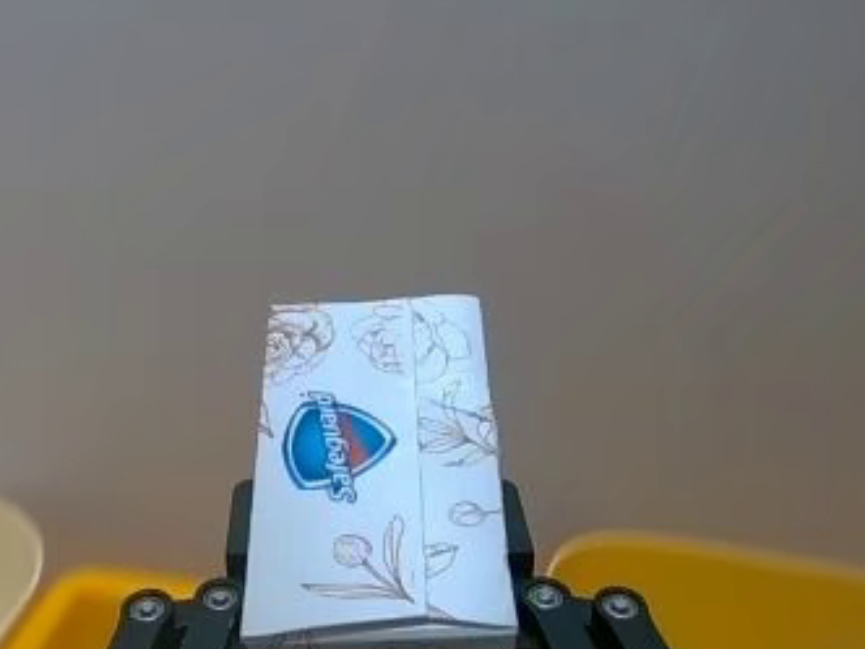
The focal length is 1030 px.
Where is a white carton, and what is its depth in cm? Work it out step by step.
Location: (376, 619)
Edges: (250, 516), (498, 510)
Size in the image = sqrt((498 - 250)**2 + (516 - 510)**2) = 248 px
Actual size ~ 3.5 cm
Distance from the camera = focal length * actual size / size in the image = 1030 * 3.5 / 248 = 14.5 cm
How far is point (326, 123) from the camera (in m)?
0.328
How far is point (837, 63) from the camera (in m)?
0.284
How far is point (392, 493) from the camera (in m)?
0.147
